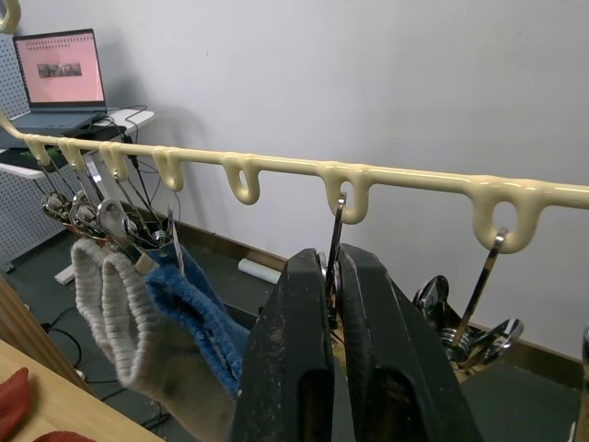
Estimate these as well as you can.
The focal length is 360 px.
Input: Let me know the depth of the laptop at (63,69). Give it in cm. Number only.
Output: 110.6
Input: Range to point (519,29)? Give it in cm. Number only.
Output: 63.4
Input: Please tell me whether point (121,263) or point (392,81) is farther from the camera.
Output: point (392,81)
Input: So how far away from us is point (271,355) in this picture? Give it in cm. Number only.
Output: 6.3
